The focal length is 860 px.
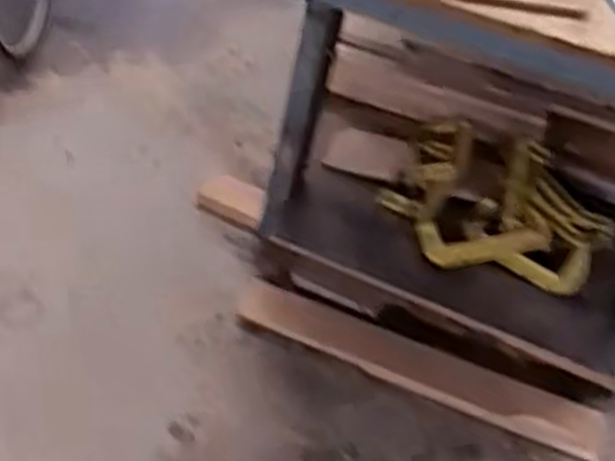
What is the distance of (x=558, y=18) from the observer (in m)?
1.304

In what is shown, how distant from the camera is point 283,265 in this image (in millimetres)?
1829

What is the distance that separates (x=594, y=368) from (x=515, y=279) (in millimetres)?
225

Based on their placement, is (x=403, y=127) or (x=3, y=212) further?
(x=403, y=127)

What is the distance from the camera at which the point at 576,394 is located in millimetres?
1793

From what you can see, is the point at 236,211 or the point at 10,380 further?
the point at 236,211

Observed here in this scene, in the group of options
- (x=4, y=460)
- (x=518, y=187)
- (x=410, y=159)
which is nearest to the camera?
(x=4, y=460)

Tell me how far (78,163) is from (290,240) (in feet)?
1.740

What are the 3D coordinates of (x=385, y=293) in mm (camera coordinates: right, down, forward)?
(151, 124, 1786)

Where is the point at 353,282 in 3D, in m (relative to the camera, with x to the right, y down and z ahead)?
(0.088, 0.103, 1.796)

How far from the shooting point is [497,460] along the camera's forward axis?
1.660 meters

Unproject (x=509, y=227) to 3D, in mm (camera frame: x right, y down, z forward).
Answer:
(386, -8, 1758)

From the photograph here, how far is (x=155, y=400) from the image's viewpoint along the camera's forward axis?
1628 mm

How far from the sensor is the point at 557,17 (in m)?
1.305

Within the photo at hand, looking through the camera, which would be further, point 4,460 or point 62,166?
point 62,166

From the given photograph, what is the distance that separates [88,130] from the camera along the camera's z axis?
6.494 feet

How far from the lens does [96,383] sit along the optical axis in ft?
5.406

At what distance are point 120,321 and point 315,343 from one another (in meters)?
0.397

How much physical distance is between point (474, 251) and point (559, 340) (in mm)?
240

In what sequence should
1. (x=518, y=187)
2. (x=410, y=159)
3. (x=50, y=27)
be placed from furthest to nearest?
1. (x=50, y=27)
2. (x=410, y=159)
3. (x=518, y=187)

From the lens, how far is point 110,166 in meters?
1.945

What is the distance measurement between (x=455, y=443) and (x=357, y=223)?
0.467 metres

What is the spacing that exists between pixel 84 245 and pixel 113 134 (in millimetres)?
299
